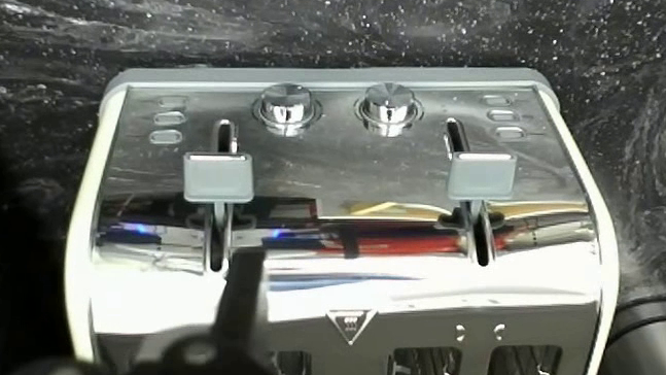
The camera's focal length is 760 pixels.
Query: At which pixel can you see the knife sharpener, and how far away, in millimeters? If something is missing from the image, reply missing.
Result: missing
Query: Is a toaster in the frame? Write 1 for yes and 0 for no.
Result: 1
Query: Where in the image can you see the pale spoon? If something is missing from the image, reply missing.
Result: missing
